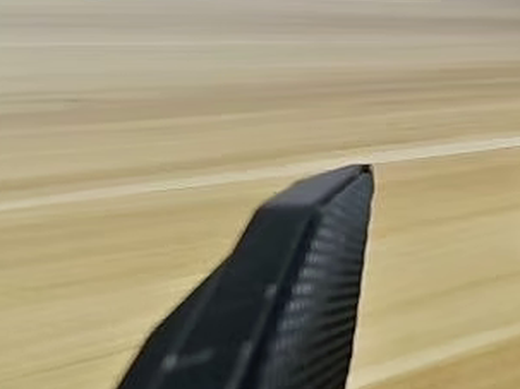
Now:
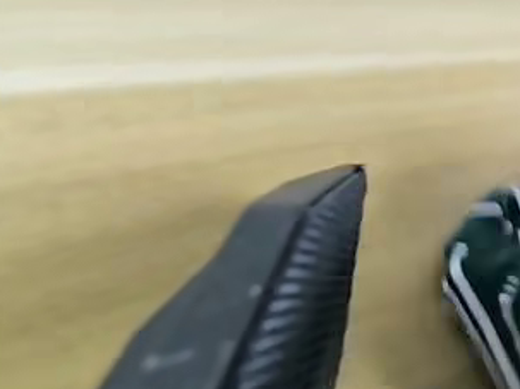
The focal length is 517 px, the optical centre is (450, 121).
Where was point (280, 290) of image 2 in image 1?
on the gripper
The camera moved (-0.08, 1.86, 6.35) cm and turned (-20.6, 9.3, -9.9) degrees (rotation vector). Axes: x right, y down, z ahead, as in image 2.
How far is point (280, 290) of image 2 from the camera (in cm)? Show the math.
In image 1: it moves with the camera, so can't triangulate
Estimated depth ~ 6.4 cm
